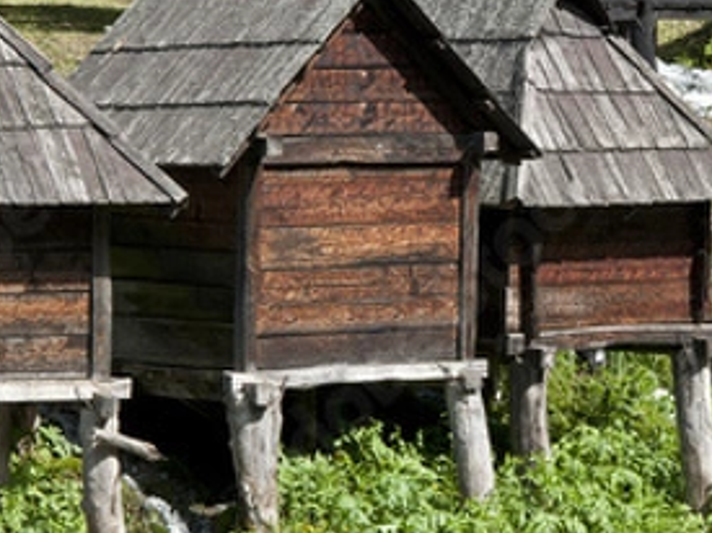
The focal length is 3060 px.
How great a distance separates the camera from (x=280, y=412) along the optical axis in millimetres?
22970

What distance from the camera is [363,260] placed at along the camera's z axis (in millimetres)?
22723

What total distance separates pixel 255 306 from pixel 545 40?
3726mm

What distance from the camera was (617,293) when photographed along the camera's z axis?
2463cm

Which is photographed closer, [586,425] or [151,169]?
[151,169]

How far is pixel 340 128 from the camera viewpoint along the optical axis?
22.5 m

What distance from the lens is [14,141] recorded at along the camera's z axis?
2067 centimetres

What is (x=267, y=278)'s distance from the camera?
73.2 feet

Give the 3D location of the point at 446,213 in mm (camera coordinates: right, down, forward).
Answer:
(684, -401, 23099)

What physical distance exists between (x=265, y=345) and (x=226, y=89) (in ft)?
6.20

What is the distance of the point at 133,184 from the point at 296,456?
11.4 ft

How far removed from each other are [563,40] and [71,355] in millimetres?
5455

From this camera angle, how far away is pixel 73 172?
20.7m

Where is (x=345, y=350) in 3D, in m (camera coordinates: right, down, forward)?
(-0.08, 0.62, 22.68)

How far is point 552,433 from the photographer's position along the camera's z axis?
25.4m

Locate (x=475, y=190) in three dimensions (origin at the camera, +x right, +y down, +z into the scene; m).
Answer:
(0.90, -0.58, 23.17)

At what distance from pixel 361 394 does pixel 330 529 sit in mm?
2264

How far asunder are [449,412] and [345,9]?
10.7 ft

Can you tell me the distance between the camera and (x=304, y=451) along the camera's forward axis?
23973 millimetres
